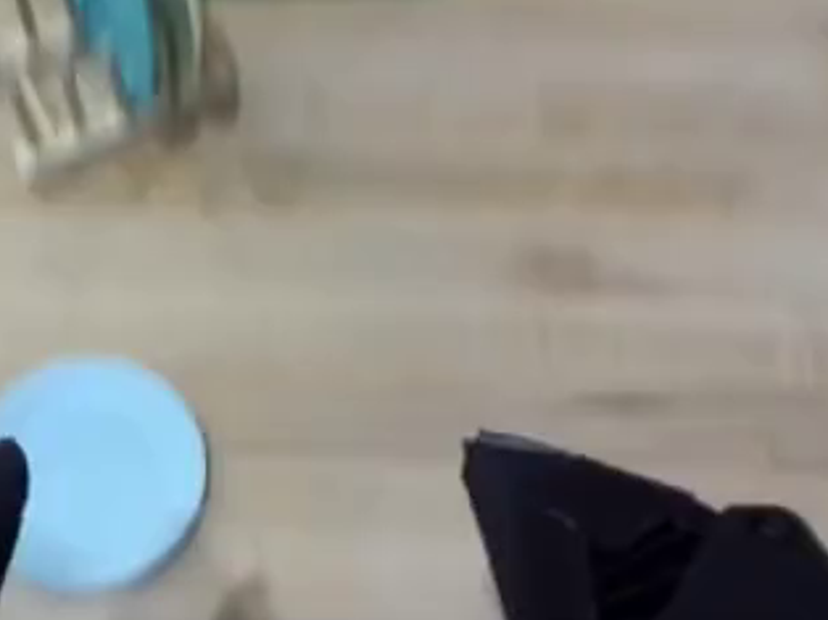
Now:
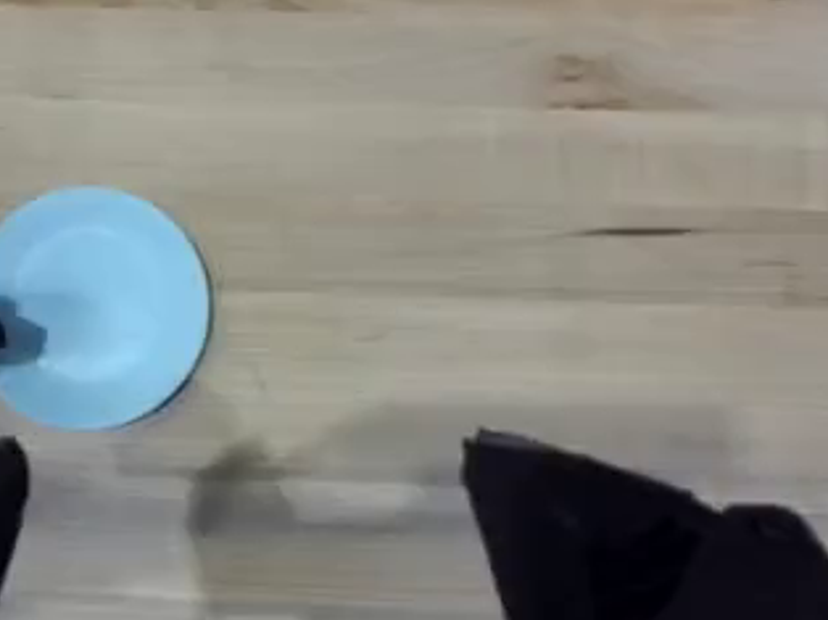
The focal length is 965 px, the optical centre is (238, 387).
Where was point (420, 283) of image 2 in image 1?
[413, 450]
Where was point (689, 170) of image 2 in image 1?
[663, 347]
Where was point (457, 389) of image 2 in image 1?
[454, 553]
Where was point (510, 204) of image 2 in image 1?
[496, 377]
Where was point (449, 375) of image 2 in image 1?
[445, 540]
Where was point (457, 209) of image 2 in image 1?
[446, 381]
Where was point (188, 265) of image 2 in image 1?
[186, 429]
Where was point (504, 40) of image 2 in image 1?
[482, 233]
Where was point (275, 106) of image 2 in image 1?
[272, 288]
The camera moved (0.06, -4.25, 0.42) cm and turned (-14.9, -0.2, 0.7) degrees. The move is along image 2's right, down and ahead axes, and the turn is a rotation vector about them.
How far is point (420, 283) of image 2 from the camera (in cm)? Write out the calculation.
Same point in image 1: (413, 450)
Lens distortion: small
Corrected for the turn = (413, 450) rotated by (14.9, 0.2, -0.7) degrees = (419, 194)
Parallax in y = 194 - 283 = -89 px
Pixels from centre = 194 - 387 = -193 px
Depth = (focal length * move down - pixels from centre * move ahead) / parallax = (965 * (-4.25) - (-193) * 0.42) / (-89) = (-4101.25 - (-81.06)) / (-89) = -4020.19 / (-89) = 45.2 cm
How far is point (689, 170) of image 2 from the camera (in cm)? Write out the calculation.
Same point in image 1: (663, 347)
Lens distortion: small
Corrected for the turn = (663, 347) rotated by (14.9, 0.2, -0.7) degrees = (685, 81)
Parallax in y = 81 - 170 = -89 px
Pixels from centre = 81 - 387 = -306 px
Depth = (focal length * move down - pixels from centre * move ahead) / parallax = (965 * (-4.25) - (-306) * 0.42) / (-89) = (-4101.25 - (-128.52)) / (-89) = -3972.73 / (-89) = 44.6 cm
